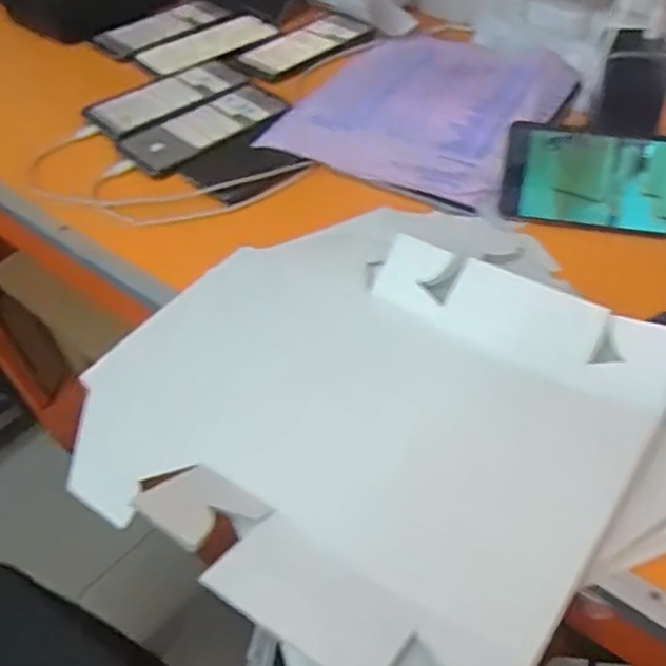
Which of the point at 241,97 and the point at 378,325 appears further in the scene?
the point at 241,97

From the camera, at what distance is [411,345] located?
0.476 m

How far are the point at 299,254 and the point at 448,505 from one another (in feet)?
0.758

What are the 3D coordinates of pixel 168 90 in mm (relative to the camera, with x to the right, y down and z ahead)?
(-168, -256, 750)

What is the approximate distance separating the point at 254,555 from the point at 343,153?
40.2 centimetres

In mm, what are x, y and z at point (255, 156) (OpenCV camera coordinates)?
(-68, -166, 655)

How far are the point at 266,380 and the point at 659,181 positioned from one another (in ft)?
1.155

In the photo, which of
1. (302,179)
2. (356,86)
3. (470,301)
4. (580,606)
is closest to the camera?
(580,606)

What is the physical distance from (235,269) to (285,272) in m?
0.037

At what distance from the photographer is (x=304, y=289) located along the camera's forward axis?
1.683ft

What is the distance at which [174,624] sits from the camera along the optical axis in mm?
1202

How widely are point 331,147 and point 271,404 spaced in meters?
0.288

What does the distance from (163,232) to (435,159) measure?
0.256 metres

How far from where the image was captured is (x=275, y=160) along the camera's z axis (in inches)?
25.47

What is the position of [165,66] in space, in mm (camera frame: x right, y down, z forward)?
(-178, -293, 784)

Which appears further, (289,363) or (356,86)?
(356,86)

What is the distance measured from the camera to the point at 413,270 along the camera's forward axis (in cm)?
48.6

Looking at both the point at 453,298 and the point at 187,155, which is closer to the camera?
the point at 453,298

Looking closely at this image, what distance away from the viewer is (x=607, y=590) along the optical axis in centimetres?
33.5

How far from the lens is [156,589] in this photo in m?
1.235

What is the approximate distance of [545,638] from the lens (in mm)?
307

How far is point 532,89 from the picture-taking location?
0.658m

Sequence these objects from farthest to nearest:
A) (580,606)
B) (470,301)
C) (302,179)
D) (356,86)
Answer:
1. (356,86)
2. (302,179)
3. (470,301)
4. (580,606)
